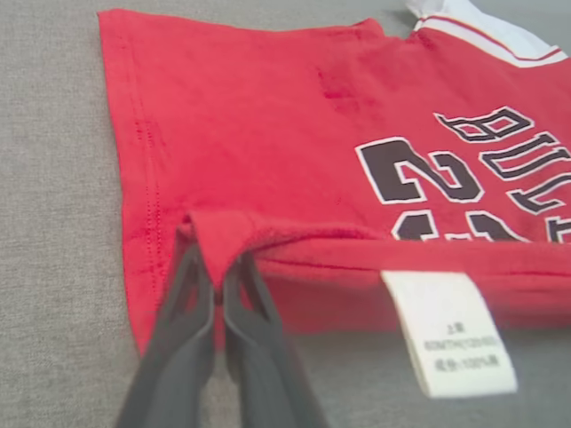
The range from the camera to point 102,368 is 16.4 centimeters.
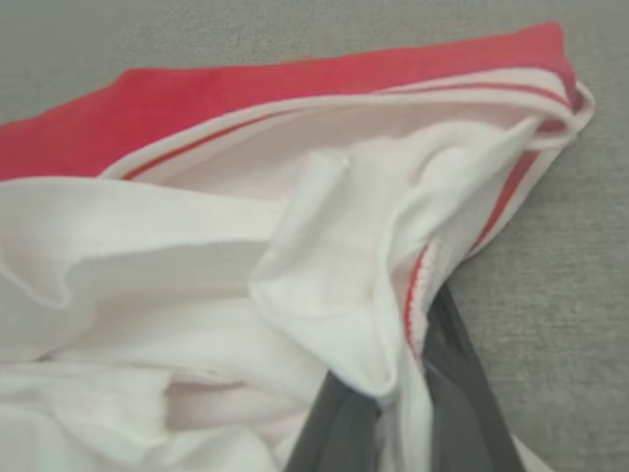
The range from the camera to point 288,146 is 12.6 centimeters.
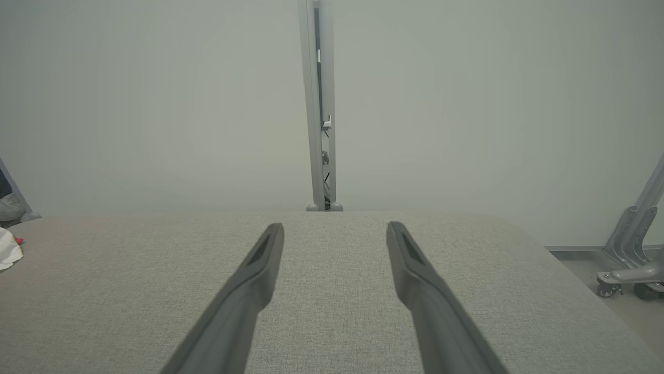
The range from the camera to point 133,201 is 80.1 centimeters.
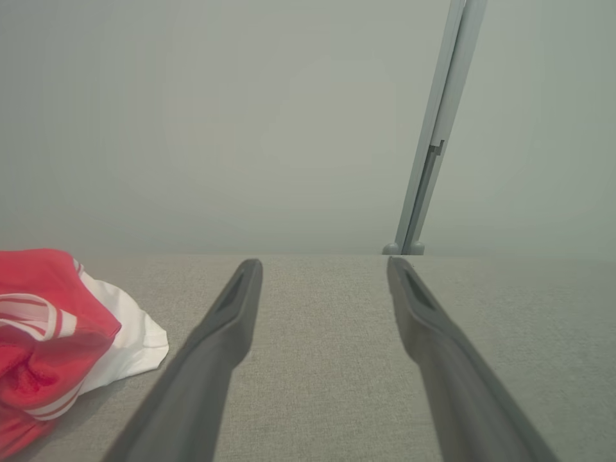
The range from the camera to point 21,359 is 20.7 centimeters.
